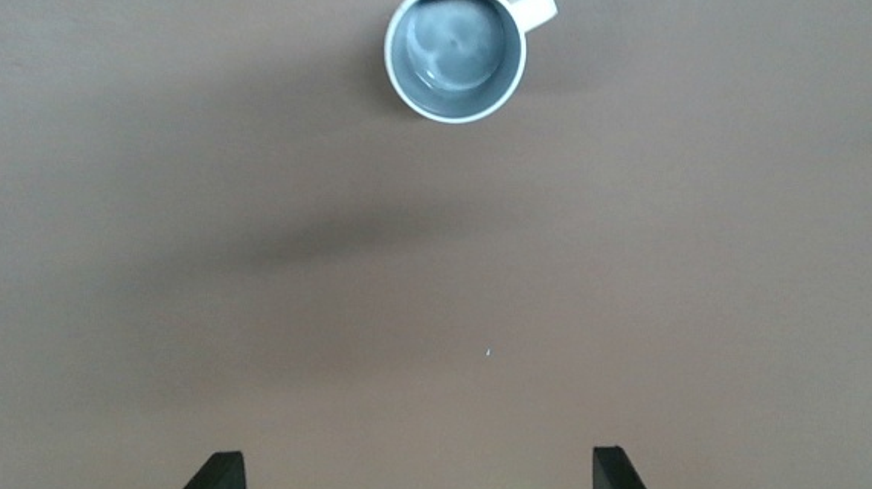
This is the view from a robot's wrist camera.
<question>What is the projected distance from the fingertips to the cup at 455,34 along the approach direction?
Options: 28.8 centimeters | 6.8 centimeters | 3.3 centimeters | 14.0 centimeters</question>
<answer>28.8 centimeters</answer>
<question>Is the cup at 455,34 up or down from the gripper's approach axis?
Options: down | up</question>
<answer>up</answer>
